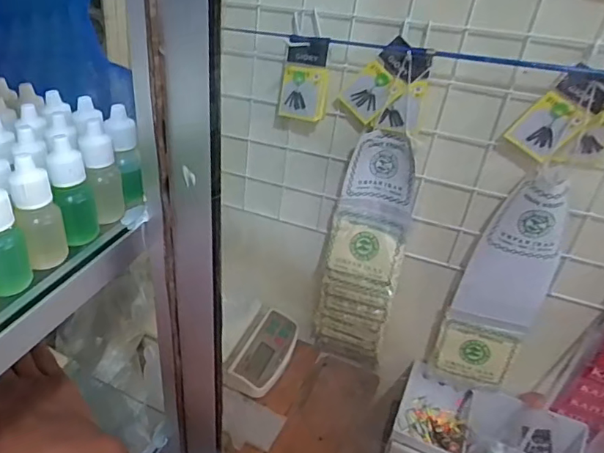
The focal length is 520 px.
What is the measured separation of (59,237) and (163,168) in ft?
0.20

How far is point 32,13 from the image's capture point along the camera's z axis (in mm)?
455

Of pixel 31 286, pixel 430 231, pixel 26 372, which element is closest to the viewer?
pixel 31 286

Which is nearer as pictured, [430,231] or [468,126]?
[468,126]

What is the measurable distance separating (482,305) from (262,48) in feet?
1.43

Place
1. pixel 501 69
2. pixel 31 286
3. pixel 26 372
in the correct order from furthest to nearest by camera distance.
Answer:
pixel 501 69
pixel 26 372
pixel 31 286

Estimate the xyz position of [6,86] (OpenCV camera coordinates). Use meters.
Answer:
(-0.181, -0.087, 0.295)

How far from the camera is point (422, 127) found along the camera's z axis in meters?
0.65

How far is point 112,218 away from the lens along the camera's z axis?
11.05 inches

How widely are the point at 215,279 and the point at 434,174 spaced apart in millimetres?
469

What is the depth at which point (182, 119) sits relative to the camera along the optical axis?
0.761ft

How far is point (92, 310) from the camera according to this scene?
66.6cm

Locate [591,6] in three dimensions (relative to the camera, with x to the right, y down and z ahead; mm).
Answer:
(266, -209, 556)

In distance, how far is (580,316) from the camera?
714 millimetres

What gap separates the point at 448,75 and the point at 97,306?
507 mm

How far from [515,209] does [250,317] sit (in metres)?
0.40

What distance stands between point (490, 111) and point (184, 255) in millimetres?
465

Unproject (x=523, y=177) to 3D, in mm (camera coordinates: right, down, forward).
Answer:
(244, -56, 654)

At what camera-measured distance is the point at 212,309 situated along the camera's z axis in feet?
0.93

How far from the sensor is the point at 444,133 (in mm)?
652

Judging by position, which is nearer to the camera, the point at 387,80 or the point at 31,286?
the point at 31,286

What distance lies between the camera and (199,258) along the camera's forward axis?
271 mm

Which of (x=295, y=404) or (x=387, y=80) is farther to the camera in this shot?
(x=295, y=404)
